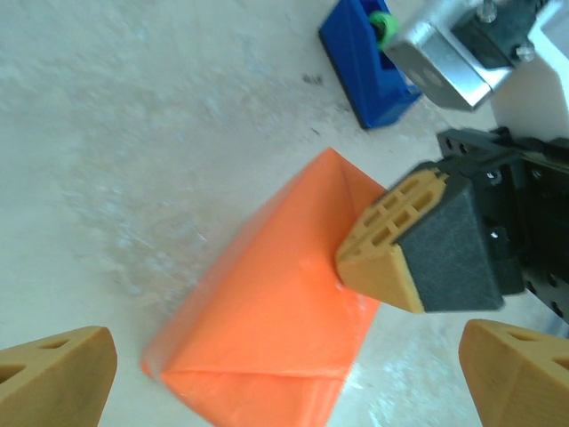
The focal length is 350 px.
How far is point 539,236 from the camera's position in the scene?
13.5 cm

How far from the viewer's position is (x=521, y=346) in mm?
73

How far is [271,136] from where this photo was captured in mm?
373

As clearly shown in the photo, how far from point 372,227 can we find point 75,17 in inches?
13.47

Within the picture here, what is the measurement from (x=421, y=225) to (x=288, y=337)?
0.241ft

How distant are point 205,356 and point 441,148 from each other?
16.5 centimetres

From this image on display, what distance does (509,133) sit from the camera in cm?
16.0

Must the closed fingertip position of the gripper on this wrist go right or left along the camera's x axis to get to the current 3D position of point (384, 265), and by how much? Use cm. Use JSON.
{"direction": "right", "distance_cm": 4.3}

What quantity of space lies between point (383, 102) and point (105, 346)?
15.11 inches

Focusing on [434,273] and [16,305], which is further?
[16,305]

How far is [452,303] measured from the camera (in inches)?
5.80

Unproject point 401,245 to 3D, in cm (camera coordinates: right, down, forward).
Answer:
(4.9, 1.4, 14.0)

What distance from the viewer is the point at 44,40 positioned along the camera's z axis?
0.30 metres

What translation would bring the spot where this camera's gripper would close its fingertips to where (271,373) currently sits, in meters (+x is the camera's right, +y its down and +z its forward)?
(-0.005, 0.033, 0.049)

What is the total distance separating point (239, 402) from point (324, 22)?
439 millimetres

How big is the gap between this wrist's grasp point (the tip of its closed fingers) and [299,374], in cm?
6.3

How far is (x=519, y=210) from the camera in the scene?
0.451 feet

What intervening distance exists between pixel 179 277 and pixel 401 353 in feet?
0.78

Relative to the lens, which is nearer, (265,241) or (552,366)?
(552,366)

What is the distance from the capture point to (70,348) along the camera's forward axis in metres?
0.08

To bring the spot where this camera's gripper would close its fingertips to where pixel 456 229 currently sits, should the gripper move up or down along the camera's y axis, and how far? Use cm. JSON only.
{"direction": "up", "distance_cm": 2.7}

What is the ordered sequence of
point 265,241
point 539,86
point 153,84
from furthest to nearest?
1. point 153,84
2. point 265,241
3. point 539,86

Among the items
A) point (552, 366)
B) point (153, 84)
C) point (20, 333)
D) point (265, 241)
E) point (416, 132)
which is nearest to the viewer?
point (552, 366)

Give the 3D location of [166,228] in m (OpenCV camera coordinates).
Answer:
(-0.099, 0.015, 0.300)

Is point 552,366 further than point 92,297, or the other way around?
point 92,297

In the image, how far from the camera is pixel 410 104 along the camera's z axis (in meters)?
0.41

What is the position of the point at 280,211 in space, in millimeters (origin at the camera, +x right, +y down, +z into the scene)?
(0, 0, 179)
